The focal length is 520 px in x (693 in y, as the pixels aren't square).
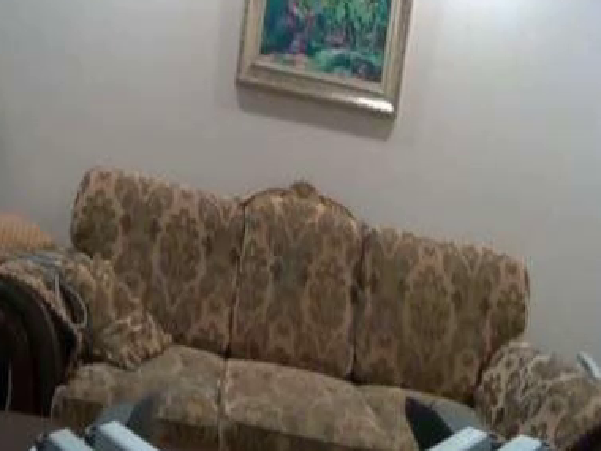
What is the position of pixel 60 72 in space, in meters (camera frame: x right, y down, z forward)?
(-1.209, -0.580, 2.489)

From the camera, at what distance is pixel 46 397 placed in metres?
1.625

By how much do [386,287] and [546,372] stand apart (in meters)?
0.671

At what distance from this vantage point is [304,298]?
2329 mm

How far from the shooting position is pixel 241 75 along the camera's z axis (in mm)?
2583

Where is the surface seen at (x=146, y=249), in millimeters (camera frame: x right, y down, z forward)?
(-692, 79, 2243)

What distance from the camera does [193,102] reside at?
257.8 centimetres

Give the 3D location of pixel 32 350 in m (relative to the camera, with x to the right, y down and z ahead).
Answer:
(-0.890, 0.311, 1.616)

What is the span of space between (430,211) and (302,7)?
1.020 meters

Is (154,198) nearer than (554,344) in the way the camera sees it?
Yes

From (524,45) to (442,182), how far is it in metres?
0.667

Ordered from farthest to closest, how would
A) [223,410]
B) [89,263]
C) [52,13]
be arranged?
[52,13], [89,263], [223,410]

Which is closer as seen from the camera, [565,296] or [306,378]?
[306,378]

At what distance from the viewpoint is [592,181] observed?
2.832 meters

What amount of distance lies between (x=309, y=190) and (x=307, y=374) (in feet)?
2.342

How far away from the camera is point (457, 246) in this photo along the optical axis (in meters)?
2.475

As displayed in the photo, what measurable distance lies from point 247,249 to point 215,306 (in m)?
0.243

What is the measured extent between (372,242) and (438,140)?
0.619 meters

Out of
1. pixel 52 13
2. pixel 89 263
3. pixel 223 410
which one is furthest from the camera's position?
pixel 52 13

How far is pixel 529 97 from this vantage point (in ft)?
9.110

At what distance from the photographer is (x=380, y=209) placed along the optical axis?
2.714 m

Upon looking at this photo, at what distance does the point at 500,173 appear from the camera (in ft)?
9.109
